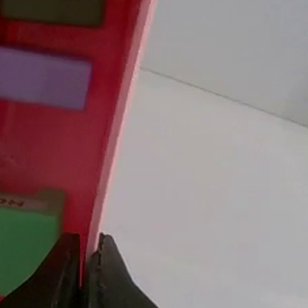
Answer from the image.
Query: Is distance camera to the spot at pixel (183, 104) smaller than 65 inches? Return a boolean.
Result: true
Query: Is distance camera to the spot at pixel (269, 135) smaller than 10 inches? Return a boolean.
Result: false
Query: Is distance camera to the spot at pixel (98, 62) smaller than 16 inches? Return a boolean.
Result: true
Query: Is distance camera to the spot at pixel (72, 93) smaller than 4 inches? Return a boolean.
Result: false
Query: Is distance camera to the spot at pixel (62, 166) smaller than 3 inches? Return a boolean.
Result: false
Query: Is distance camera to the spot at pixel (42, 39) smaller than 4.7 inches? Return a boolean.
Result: false
